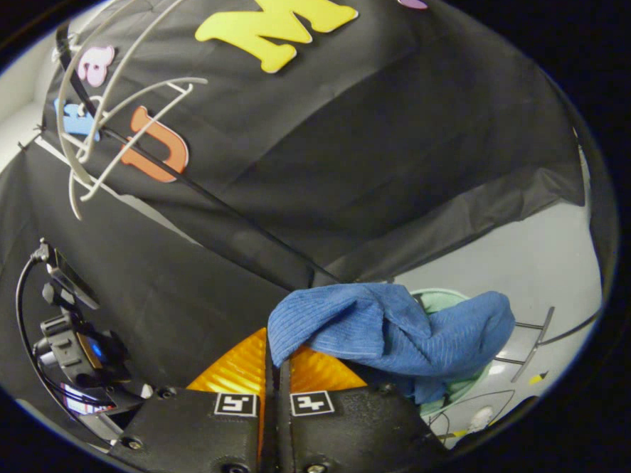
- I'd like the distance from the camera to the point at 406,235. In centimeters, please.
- 86.4 centimeters.
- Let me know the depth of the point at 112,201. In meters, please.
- 0.601 meters.
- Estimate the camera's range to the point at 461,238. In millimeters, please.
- 742 millimeters.
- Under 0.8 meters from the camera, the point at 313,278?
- No.
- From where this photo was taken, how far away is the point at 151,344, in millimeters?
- 790 millimeters.
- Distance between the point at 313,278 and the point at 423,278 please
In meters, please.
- 0.578 meters.
